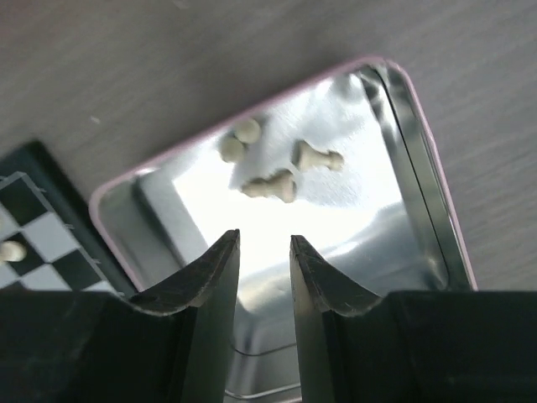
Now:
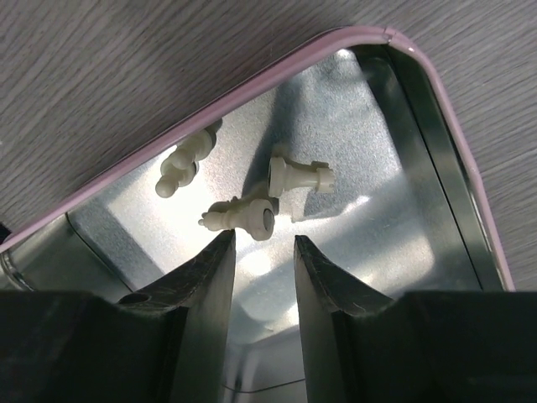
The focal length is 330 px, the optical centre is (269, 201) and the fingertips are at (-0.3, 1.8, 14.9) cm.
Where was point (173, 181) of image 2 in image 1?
[225, 156]
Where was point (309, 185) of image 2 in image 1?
[325, 165]
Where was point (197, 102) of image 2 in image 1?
[247, 101]
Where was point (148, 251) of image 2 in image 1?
[194, 217]
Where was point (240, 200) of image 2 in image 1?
[274, 176]
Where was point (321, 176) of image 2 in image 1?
[334, 159]
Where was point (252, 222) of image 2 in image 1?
[284, 188]
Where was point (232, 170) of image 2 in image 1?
[269, 153]
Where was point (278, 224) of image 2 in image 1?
[299, 200]
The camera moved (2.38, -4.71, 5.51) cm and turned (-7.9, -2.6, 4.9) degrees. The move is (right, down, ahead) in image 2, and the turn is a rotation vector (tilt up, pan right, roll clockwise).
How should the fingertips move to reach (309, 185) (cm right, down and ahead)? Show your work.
In image 1: (325, 165)
Lens distortion: small
With the camera's turn undone = (325, 165) rotated by (7.9, 2.6, -4.9) degrees = (337, 112)
Disparity in y = 112 - 185 = -73 px
Pixels from centre = 112 - 201 = -89 px
Depth = (focal length * move down - pixels from centre * move ahead) / disparity = (330 * (-4.71) - (-89) * 5.51) / (-73) = (-1554.3 - (-490.39)) / (-73) = -1063.91 / (-73) = 14.6 cm
Right of the camera = (x - centre x) * depth / focal length = (309 - 269) * 14.6 / 330 = 1.8 cm
Down from the camera = (y - centre y) * depth / focal length = (185 - 201) * 14.6 / 330 = -0.7 cm
Offset = (right, down, depth) - fingertips = (1.8, -0.7, 14.6) - (-0.3, 1.8, 14.9) = (2.1, -2.5, -0.3) cm
If I closed now, would that point be between the fingertips? no
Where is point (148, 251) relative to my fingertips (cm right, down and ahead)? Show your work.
In image 1: (194, 217)
Lens distortion: small
With the camera's turn undone = (194, 217) rotated by (7.9, 2.6, -4.9) degrees = (209, 177)
Disparity in y = 177 - 251 = -74 px
Pixels from centre = 177 - 201 = -24 px
Depth = (focal length * move down - pixels from centre * move ahead) / disparity = (330 * (-4.71) - (-24) * 5.51) / (-74) = (-1554.3 - (-132.24)) / (-74) = -1422.06 / (-74) = 19.2 cm
Right of the camera = (x - centre x) * depth / focal length = (148 - 269) * 19.2 / 330 = -7.0 cm
Down from the camera = (y - centre y) * depth / focal length = (251 - 201) * 19.2 / 330 = 2.9 cm
Offset = (right, down, depth) - fingertips = (-7.0, 2.9, 19.2) - (-0.3, 1.8, 14.9) = (-6.7, 1.1, 4.3) cm
If I closed now, would that point be between the fingertips? no
